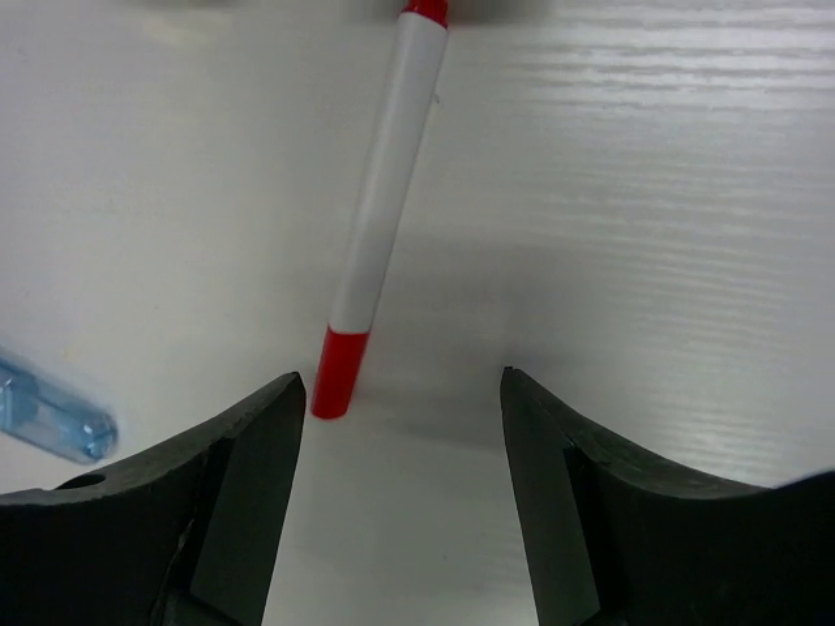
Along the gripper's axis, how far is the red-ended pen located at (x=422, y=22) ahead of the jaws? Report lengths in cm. 6.5 centimetres
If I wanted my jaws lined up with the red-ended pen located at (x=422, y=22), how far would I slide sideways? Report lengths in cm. Right: 0.6 centimetres
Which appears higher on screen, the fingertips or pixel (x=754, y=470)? The fingertips
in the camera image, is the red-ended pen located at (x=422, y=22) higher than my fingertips Yes
